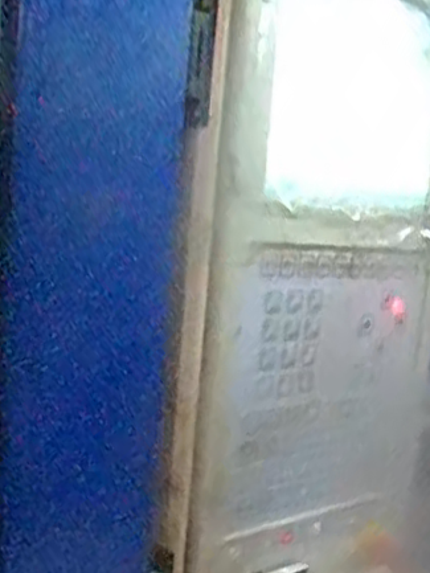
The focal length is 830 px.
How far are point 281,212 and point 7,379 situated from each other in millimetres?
272

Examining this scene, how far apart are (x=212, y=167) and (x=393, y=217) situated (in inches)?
9.39

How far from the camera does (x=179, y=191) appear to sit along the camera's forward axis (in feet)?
2.45

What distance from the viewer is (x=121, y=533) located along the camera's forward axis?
0.66 metres

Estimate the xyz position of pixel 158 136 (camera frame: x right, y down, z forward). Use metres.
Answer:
(-0.050, -0.131, 0.752)

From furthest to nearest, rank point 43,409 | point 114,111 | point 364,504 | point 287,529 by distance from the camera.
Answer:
point 364,504 → point 287,529 → point 114,111 → point 43,409

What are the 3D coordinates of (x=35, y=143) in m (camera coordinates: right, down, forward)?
(-0.135, -0.106, 0.638)

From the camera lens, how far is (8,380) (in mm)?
597

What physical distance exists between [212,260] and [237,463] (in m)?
0.18

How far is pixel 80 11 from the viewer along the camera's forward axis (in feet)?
2.10

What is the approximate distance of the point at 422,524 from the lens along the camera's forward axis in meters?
1.79

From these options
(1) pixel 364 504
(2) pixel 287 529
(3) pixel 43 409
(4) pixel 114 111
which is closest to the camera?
(3) pixel 43 409

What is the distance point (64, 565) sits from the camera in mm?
636

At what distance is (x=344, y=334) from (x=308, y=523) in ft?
0.63

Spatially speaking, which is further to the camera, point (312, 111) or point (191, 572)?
point (312, 111)

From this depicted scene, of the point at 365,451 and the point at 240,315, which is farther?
the point at 365,451

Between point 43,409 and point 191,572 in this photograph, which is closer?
point 43,409

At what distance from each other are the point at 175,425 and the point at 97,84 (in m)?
0.29

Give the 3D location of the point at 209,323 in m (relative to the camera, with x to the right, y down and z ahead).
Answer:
(-0.004, 0.032, 0.709)

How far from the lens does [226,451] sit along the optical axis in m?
0.71

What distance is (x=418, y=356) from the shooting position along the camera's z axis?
0.94m

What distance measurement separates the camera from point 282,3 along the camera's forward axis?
731mm

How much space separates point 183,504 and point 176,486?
0.056ft
